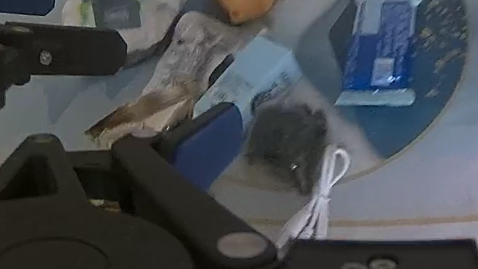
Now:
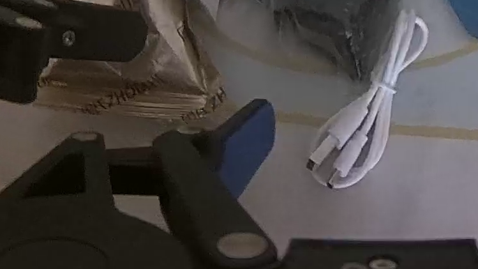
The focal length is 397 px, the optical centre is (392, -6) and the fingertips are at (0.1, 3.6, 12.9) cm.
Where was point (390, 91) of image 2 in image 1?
[325, 200]
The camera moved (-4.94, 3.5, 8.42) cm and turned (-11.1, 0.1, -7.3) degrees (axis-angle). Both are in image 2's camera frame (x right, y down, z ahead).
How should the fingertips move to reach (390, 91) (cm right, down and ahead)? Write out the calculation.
Same point in image 1: (325, 200)
Lens distortion: too large to triangulate
Depth by eye ~ 14.2 cm
Right of the camera = (x - centre x) * depth / focal length = (390 - 392) * 14.2 / 397 = -0.1 cm
Down from the camera = (y - centre y) * depth / focal length = (91 - (-6)) * 14.2 / 397 = 3.5 cm
From the fingertips = (right, down, depth) - fingertips = (-0.1, 3.5, 14.2) - (0.1, 3.6, 12.9) = (-0.2, -0.1, 1.3) cm
Would the fingertips close on that exact spot? maybe
